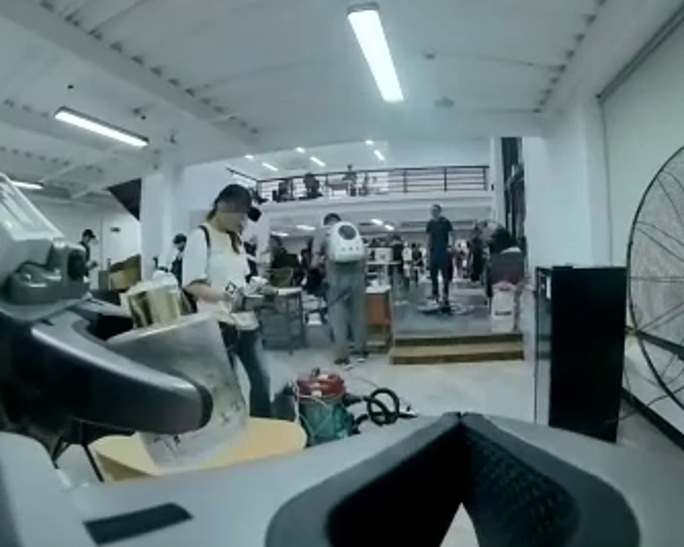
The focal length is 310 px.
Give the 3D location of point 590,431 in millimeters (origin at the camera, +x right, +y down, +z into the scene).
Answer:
(1210, 875, 1156)

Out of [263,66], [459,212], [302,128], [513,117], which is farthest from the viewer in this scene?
[459,212]

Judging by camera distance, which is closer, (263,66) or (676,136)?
(676,136)

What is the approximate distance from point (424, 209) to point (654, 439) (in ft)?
14.34

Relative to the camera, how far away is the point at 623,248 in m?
1.75

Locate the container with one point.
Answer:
(226, 414)

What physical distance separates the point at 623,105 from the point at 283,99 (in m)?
3.36

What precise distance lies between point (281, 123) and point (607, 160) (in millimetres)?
3790

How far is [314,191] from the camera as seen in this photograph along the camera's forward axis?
5.34m

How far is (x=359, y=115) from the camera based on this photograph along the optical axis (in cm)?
369.6

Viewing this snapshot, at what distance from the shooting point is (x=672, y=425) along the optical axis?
961mm

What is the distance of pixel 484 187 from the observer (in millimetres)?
4519

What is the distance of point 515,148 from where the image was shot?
4132mm

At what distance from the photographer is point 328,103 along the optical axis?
133.09 inches

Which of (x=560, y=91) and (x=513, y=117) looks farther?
(x=513, y=117)

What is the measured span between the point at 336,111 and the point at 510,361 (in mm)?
3452

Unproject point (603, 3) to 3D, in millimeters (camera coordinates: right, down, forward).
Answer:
(1555, -1912, 1152)

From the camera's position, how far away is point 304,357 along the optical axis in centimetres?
375.3
